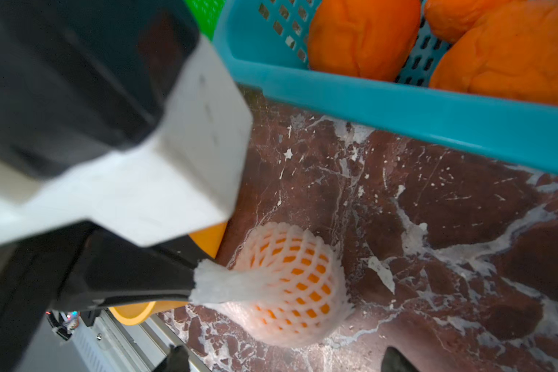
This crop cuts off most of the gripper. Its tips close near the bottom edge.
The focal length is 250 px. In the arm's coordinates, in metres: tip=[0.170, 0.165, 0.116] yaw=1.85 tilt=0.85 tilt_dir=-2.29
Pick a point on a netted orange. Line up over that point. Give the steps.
Netted orange: at (292, 287)
Spot straight below the gripper: (339, 328)
Offset right in the picture ≈ -0.014 m
Offset up in the picture ≈ 0.023 m
Picture right, in the arm's axes = (cos(yaw), sin(yaw)) = (cos(1.85), sin(1.85)) = (-0.276, 0.961)
Picture up, in the arm's axes = (-sin(yaw), cos(yaw)) = (-0.961, -0.276)
Move = offset right × picture right + offset up × picture up = -0.014 × (-0.276, 0.961) + 0.023 × (-0.961, -0.276) = (-0.018, -0.020) m
New position = tip + move = (0.170, 0.165) + (-0.018, -0.020) = (0.152, 0.145) m
Length of the move = √((-0.018)² + (-0.020)²) = 0.027 m
Lined up already (within 0.02 m)? 0.027 ≥ 0.02, so no
